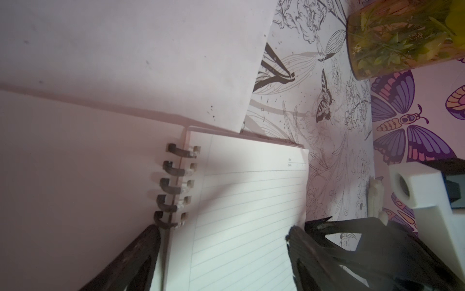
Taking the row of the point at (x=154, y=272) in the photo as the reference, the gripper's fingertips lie above it.
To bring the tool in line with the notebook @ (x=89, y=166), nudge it left.
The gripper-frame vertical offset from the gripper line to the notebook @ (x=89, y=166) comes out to 1.8 inches up.
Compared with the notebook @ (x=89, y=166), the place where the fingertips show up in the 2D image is lower.
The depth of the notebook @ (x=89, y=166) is 2.9 inches.
